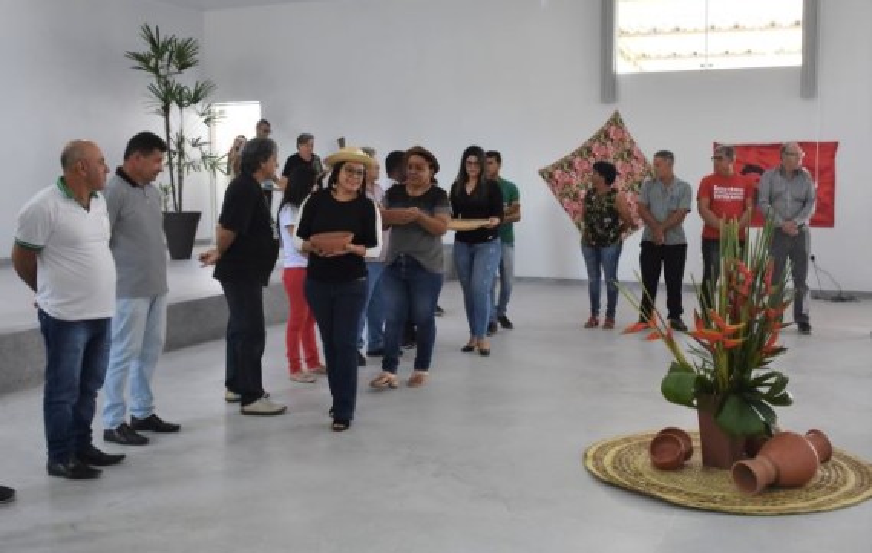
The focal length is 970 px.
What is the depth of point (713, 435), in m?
3.613
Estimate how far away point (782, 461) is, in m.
3.357
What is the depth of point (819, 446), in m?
3.620
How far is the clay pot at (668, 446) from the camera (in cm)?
365.0
